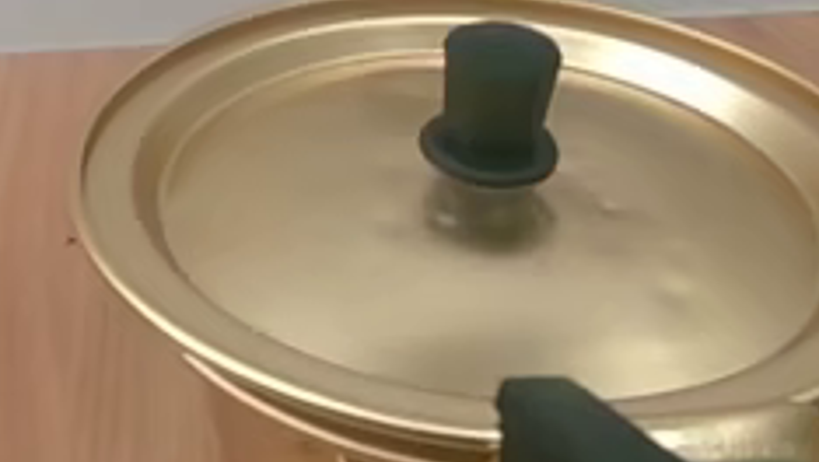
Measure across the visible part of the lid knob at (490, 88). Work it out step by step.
Physical size: about 3.2 cm
Edges: (490, 22), (490, 187)
Size in the image = 187 - 22 = 165 px
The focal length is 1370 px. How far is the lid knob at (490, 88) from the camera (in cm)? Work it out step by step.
Distance = focal length * physical size / size in the image = 1370 * 3.2 / 165 = 26.6 cm
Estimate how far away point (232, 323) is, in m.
0.243
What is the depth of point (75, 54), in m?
0.485
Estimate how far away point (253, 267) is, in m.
0.260
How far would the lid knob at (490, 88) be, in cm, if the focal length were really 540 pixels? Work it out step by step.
Distance = focal length * physical size / size in the image = 540 * 3.2 / 165 = 10.5 cm
